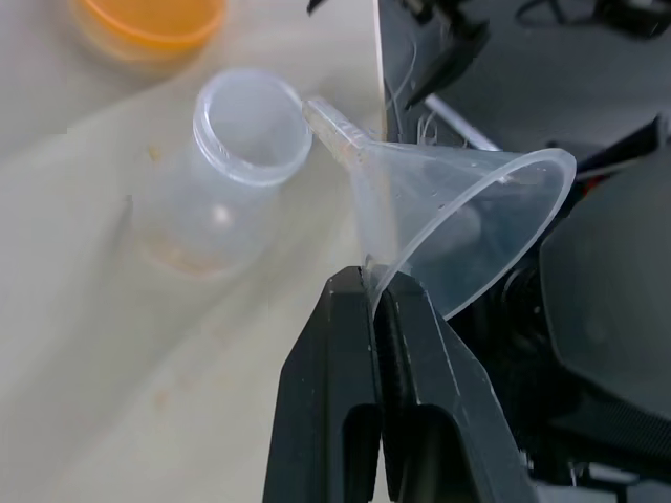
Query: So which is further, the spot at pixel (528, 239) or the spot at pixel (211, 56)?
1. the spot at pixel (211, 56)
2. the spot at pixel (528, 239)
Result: 1
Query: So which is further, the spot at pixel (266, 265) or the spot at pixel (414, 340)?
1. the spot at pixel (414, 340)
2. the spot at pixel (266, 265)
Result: 2
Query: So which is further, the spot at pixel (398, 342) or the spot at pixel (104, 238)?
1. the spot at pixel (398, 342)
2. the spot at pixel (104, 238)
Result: 2
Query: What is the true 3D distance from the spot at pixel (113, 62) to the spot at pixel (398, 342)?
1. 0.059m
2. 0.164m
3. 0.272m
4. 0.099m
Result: 3
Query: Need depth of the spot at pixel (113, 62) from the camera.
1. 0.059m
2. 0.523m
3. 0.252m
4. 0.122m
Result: 3
